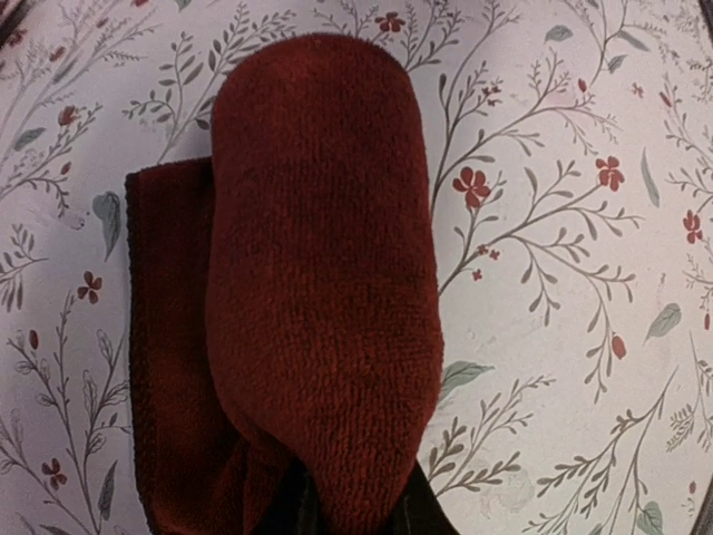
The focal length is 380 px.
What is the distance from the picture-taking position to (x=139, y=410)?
10.3cm

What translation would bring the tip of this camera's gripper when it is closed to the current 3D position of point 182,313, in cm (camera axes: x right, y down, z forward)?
(-5.4, -3.5, 1.7)

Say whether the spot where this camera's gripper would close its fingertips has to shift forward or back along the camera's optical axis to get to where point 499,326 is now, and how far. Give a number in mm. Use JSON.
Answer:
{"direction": "forward", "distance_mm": 34}

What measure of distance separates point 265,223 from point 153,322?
0.205 ft

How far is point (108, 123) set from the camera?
13.6cm

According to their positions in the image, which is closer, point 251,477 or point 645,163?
point 251,477

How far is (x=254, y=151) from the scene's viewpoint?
83mm

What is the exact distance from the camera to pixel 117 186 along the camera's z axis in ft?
0.430

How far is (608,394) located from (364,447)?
0.395 ft

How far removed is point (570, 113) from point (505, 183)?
0.189 ft

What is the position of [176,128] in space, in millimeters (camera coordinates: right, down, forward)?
(-72, -54, 137)

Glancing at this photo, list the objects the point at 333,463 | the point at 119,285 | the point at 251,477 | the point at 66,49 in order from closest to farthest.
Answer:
the point at 333,463, the point at 251,477, the point at 119,285, the point at 66,49

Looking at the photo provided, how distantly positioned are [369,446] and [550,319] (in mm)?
97

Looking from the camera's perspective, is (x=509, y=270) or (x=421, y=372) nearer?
(x=421, y=372)

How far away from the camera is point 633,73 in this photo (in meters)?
0.159

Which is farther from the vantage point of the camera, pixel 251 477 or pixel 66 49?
pixel 66 49

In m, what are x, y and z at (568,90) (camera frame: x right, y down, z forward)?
(0.104, -0.083, 0.151)

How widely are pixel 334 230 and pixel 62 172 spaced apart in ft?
0.464

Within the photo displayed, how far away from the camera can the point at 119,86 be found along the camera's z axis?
0.140 meters

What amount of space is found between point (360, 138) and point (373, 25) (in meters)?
0.109

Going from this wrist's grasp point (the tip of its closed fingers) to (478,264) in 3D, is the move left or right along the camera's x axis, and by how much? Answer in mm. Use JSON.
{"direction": "right", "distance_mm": 45}

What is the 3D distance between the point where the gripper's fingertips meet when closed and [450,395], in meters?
0.045

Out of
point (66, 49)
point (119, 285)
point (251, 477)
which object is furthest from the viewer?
point (66, 49)

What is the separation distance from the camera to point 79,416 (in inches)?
4.46

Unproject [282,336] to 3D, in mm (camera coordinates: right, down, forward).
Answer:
(-13, 14, 70)

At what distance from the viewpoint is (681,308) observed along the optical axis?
134 mm

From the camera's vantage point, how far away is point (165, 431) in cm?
10.2
